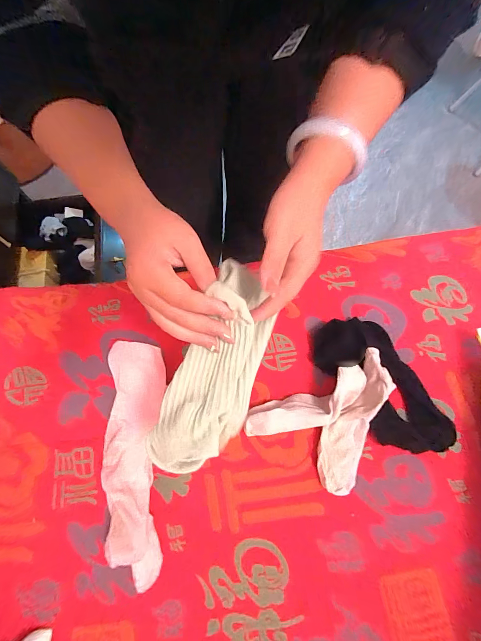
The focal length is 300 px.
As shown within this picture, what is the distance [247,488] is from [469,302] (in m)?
0.415

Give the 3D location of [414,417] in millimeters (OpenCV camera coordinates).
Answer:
(224, 125, 386)

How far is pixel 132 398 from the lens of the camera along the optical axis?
385 millimetres

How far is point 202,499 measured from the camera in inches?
14.99

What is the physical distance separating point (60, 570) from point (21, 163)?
138.9cm

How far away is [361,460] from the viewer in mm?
393

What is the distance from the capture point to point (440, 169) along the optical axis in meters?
1.223

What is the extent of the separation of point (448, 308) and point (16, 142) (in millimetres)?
1529

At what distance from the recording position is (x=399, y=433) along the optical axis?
384mm

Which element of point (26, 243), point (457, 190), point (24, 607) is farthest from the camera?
point (457, 190)

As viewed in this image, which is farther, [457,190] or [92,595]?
[457,190]

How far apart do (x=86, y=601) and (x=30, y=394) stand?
0.264 meters

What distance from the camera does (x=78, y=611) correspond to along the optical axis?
35.1 centimetres

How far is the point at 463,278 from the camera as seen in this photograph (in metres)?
0.457

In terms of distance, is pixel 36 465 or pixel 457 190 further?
pixel 457 190

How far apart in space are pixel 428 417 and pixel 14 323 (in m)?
0.594

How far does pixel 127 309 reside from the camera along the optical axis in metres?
0.457

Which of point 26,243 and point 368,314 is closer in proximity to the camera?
point 368,314

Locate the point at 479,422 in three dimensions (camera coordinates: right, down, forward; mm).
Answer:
(314, 134, 392)

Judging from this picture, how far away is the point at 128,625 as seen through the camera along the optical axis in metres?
0.348

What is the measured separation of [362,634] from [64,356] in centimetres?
50.7

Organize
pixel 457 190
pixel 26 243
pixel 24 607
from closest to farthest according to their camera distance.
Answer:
pixel 24 607, pixel 26 243, pixel 457 190

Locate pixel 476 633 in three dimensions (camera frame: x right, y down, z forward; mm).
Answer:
(272, 361, 345)
